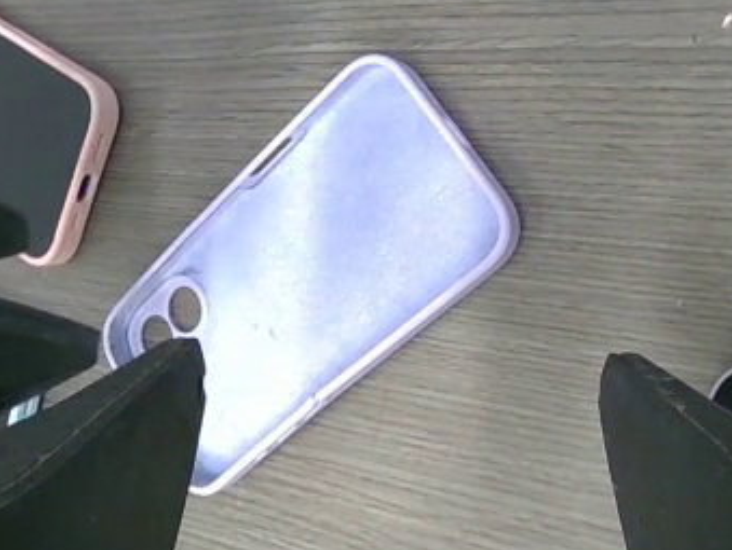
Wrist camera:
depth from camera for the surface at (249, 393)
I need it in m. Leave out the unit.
0.290
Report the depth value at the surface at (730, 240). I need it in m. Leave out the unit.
0.210
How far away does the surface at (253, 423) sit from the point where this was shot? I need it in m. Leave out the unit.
0.289
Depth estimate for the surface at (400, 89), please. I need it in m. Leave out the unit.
0.256
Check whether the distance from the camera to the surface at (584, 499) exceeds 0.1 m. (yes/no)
Yes.
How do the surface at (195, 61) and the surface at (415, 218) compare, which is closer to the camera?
surface at (415, 218)
